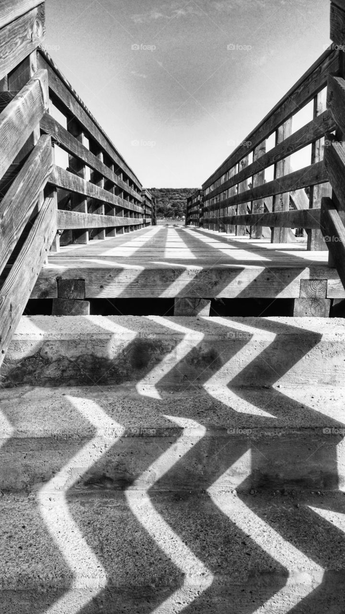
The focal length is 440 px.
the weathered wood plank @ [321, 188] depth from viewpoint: 98 inches
